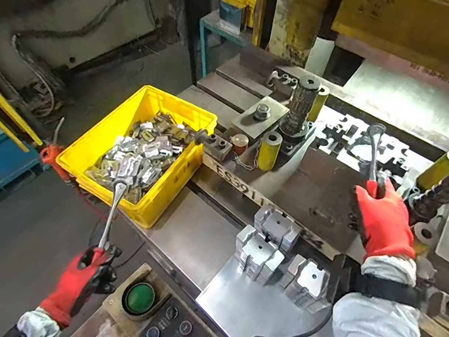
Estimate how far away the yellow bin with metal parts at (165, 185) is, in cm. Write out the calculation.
Edge pixels: (181, 98), (100, 200)
Actual size ≈ 35.8 cm
Size in pixels = √((181 − 100)² + (200 − 98)²) = 130 px
Focal length ≈ 250 px
Distance = focal length × actual size ÷ size in pixels = 250 × 35.8 ÷ 130 = 68.8 cm
